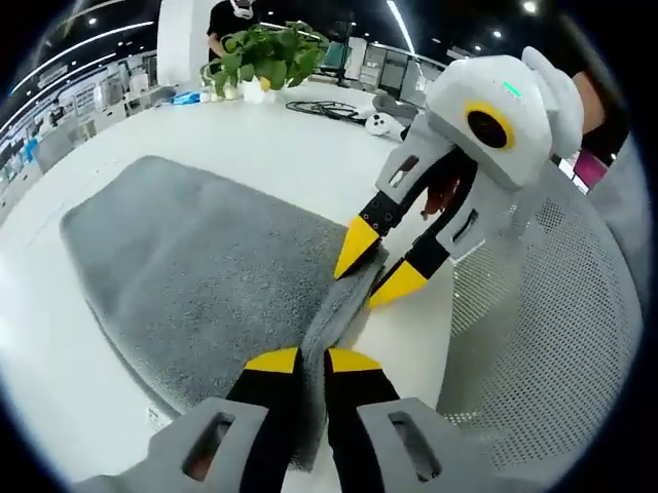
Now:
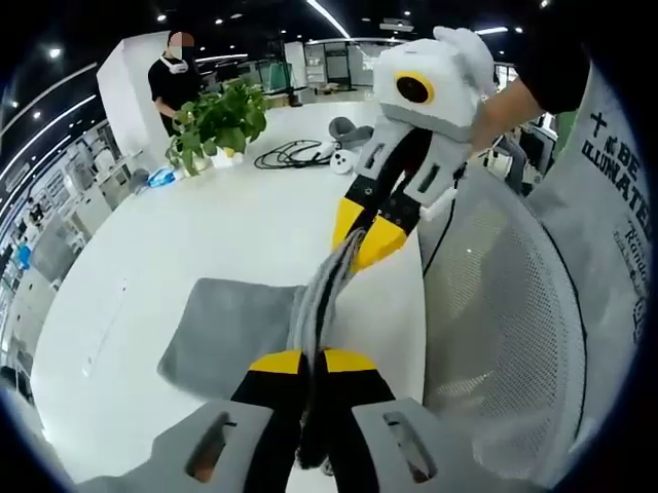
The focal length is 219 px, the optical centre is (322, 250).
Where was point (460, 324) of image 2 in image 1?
[495, 318]
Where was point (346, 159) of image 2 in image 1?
[385, 122]
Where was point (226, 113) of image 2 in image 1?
[276, 47]
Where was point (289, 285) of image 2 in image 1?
[279, 196]
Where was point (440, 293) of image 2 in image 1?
[474, 272]
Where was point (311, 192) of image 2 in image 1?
[338, 135]
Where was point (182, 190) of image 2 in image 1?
[203, 111]
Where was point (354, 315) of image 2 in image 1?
hidden
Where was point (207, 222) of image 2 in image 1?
[213, 130]
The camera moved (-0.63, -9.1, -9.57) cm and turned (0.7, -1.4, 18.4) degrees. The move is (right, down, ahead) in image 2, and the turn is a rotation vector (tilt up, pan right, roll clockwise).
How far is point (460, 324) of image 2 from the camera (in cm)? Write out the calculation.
In image 1: (495, 318)
Lens distortion: too large to triangulate
Depth by eye ≈ 24.5 cm
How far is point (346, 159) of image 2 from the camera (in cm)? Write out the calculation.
In image 1: (385, 122)
Lens distortion: too large to triangulate
Depth by eye ≈ 52.0 cm
